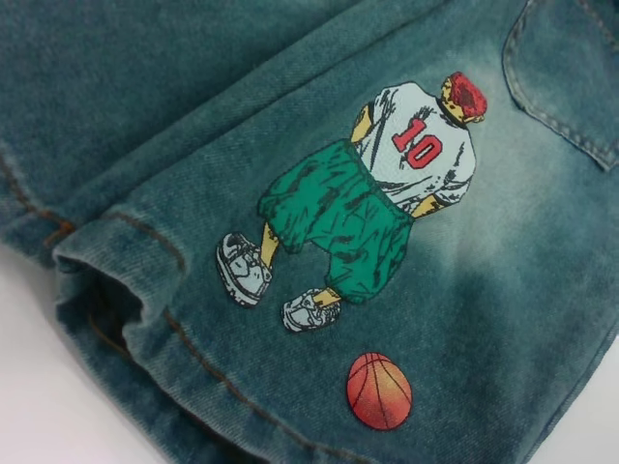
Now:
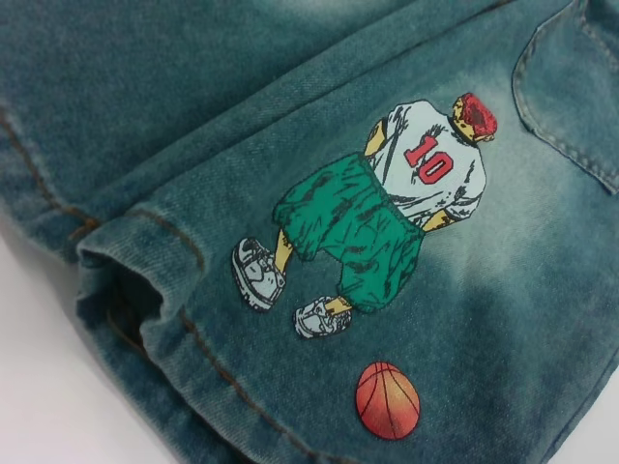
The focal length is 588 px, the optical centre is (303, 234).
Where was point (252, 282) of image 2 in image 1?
[238, 278]
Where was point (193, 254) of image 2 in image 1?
[174, 256]
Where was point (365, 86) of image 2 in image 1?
[348, 72]
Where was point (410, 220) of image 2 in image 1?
[399, 207]
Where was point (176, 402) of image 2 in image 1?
[162, 403]
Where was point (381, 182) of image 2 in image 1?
[369, 168]
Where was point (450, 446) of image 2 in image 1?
[442, 434]
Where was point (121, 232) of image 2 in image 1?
[97, 236]
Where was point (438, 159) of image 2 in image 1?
[427, 142]
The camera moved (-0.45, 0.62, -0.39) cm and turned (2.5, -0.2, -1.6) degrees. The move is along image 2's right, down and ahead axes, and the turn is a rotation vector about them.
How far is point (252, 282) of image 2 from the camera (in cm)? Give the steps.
Match in image 1: (238, 278)
Lens distortion: small
With the camera's turn undone = (238, 278) rotated by (-2.5, 0.2, 1.6) degrees = (238, 302)
Disparity in y = 302 - 282 = 20 px
Pixels from centre = 302 - 234 = 68 px
Depth = (focal length · move down - pixels from centre · move ahead) / disparity = (588 · 0.62 - 68 · (-0.39)) / 20 = (364.56 - (-26.52)) / 20 = 391.08 / 20 = 19.6 cm
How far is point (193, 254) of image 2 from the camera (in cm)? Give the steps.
Match in image 1: (174, 256)
Lens distortion: small
With the camera's turn undone = (174, 256) rotated by (-2.5, 0.2, 1.6) degrees = (175, 278)
Disparity in y = 278 - 254 = 24 px
Pixels from centre = 278 - 234 = 44 px
Depth = (focal length · move down - pixels from centre · move ahead) / disparity = (588 · 0.62 - 44 · (-0.39)) / 24 = (364.56 - (-17.16)) / 24 = 381.72 / 24 = 15.9 cm
